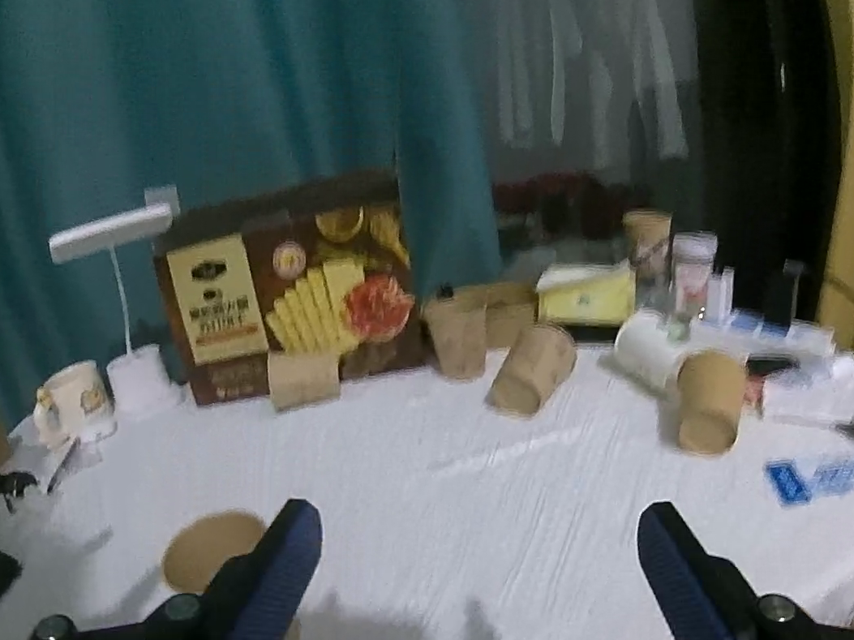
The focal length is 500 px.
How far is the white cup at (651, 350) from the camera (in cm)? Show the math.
True span ≈ 6.5 cm
Edges: (635, 377), (667, 326)
Span in the image = √((667 − 635)² + (377 − 326)²) = 60 px
Distance = focal length × true span / span in the image = 500 × 6.5 / 60 = 54.2 cm
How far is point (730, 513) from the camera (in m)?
0.333
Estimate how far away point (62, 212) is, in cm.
53.5
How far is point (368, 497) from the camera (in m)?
0.413
